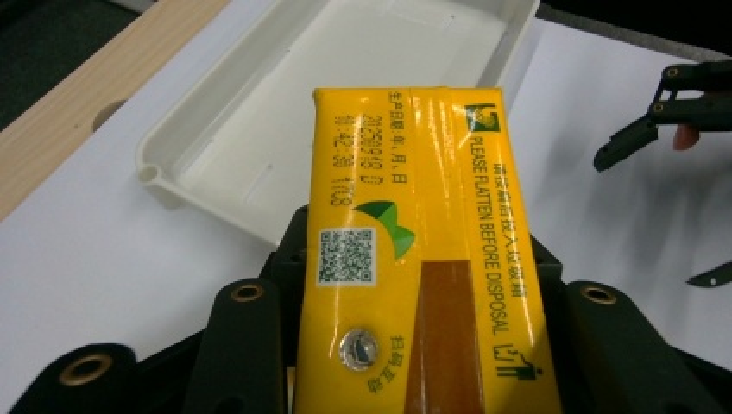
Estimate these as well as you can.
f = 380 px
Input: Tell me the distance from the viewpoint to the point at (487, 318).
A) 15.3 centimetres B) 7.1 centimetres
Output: B)
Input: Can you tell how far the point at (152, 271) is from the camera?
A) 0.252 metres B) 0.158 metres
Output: A)
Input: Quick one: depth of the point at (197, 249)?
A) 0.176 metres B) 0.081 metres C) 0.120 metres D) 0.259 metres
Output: D)
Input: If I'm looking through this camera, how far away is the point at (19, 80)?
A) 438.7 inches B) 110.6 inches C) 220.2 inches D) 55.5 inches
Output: D)
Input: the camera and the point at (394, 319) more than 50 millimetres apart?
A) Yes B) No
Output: A)
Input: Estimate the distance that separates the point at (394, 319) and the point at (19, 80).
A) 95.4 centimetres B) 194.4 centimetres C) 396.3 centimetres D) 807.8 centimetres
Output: B)
